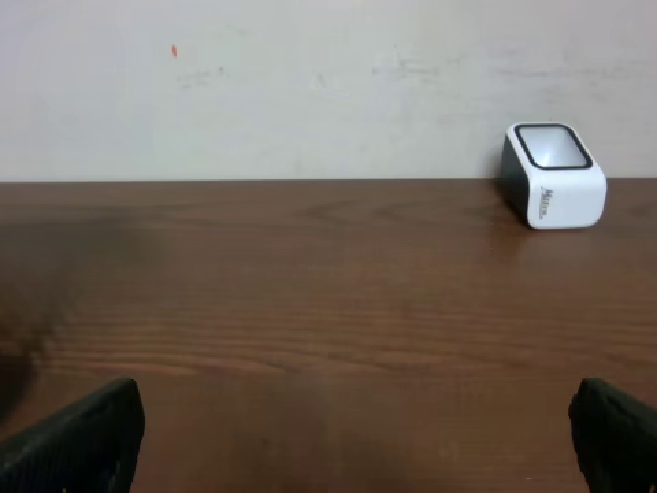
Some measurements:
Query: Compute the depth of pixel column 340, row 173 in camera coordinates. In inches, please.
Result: Around 23.8 in
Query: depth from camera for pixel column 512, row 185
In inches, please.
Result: Around 20.3 in
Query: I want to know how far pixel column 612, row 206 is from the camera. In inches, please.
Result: Around 20.6 in
